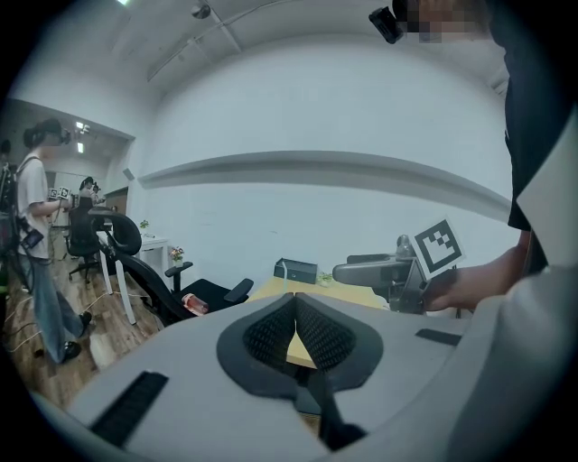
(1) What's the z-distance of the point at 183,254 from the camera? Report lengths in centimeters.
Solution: 119.9
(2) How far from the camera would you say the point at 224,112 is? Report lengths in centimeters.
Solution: 85.2
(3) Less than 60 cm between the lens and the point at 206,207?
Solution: nope
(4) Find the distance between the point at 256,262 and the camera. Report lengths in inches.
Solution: 38.7
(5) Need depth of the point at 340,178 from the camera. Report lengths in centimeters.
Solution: 82.4
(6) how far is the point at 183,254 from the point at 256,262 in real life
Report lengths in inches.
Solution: 34.8
